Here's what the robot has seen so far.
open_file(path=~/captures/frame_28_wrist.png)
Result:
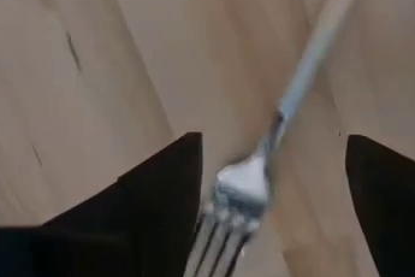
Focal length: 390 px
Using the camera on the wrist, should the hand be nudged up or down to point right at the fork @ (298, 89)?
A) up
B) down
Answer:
A
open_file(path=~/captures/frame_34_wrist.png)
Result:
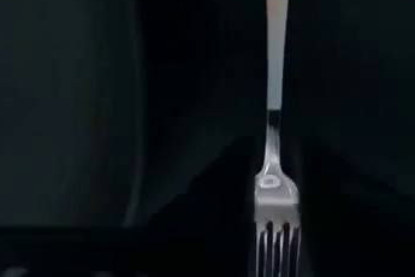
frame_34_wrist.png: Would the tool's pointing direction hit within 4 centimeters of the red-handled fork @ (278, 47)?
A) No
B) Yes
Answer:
B
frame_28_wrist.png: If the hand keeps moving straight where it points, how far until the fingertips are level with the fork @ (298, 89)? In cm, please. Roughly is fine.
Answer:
2 centimeters
